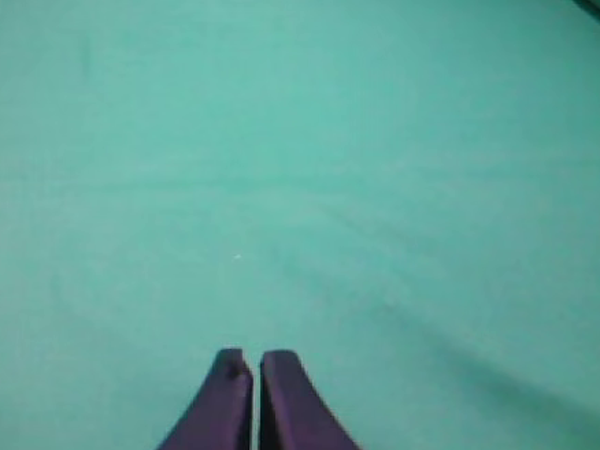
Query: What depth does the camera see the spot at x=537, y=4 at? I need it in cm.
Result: 57.1 cm
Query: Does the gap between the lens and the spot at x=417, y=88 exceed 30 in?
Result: no
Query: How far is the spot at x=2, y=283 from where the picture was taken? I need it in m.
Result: 0.336 m
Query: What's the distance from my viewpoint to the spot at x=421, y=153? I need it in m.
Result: 0.414 m
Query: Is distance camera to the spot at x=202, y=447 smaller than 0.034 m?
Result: no
